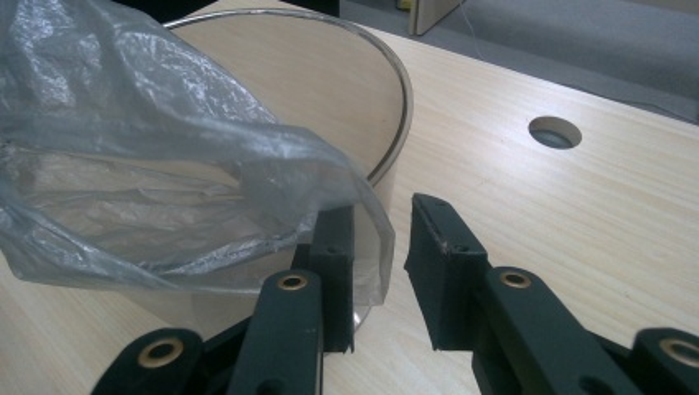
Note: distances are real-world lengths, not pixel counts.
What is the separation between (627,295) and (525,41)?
5.736 feet

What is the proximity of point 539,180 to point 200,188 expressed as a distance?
29.3 centimetres

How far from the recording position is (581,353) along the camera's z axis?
5.1 centimetres

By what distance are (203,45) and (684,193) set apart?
39.5 cm

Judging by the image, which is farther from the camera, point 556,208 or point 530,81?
point 530,81

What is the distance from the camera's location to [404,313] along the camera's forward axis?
0.251 m

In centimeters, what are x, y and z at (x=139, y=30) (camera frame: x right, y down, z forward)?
(-9.1, -7.2, 15.4)

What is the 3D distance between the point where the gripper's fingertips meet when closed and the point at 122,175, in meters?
0.104

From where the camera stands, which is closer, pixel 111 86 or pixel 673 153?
pixel 111 86

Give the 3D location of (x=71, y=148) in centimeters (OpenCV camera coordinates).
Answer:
(-10.6, -1.9, 13.6)

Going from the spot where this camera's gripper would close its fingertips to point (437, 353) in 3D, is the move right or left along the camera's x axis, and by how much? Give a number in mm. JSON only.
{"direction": "right", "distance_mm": 49}

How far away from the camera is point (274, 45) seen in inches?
8.57

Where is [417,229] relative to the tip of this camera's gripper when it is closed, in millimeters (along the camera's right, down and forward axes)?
(10, 2, -17)

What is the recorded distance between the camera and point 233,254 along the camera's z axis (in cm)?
11.7

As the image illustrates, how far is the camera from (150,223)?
131 millimetres

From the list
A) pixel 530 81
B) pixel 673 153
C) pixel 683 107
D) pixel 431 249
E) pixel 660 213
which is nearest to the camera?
pixel 431 249

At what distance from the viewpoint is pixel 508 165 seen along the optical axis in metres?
0.333

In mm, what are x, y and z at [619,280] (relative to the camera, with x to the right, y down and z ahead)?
(197, 61, 259)

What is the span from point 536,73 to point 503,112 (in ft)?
4.472

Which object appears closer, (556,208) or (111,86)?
(111,86)

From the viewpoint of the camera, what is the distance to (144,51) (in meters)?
0.151

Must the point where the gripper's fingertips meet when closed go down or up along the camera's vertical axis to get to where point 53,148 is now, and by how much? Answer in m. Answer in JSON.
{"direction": "up", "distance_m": 0.025}

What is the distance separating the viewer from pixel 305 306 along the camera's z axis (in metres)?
0.062

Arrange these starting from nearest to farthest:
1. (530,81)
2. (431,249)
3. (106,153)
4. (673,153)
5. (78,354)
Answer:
(431,249) < (106,153) < (78,354) < (673,153) < (530,81)

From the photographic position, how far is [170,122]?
0.133m

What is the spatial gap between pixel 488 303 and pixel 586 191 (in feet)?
1.000

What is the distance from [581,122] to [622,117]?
1.77 inches
